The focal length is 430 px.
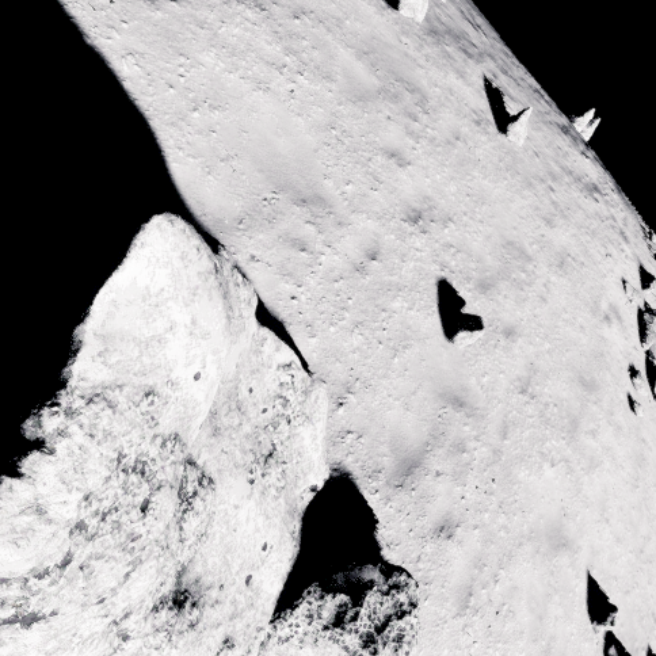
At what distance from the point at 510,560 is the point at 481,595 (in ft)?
3.32

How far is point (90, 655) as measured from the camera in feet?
7.00

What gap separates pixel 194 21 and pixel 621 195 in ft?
66.0

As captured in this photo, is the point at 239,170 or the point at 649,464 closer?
the point at 239,170

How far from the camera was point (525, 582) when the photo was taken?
7191mm

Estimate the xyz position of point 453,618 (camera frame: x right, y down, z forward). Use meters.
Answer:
(1.78, 4.15, 5.86)

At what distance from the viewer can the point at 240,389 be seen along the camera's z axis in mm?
3838

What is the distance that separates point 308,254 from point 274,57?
3000 millimetres

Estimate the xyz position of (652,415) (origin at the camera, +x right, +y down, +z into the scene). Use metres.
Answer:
(10.71, 2.95, 14.46)

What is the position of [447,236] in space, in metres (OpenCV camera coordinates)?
(2.19, -1.64, 8.25)

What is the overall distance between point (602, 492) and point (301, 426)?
937cm

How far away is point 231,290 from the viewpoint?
10.4 ft

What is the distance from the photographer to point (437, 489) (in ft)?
20.8

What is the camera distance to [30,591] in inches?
69.3

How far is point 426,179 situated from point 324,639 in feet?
24.2

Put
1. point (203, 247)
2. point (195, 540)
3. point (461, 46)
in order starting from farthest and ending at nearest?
1. point (461, 46)
2. point (195, 540)
3. point (203, 247)

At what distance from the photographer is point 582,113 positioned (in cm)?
3143

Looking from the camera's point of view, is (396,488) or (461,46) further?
(461,46)

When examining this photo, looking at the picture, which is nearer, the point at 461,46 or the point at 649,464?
the point at 461,46

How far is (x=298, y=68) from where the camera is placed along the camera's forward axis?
691 cm

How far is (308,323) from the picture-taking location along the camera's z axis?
18.5 feet

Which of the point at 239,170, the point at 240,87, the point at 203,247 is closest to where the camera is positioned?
the point at 203,247

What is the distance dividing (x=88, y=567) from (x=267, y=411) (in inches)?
91.0
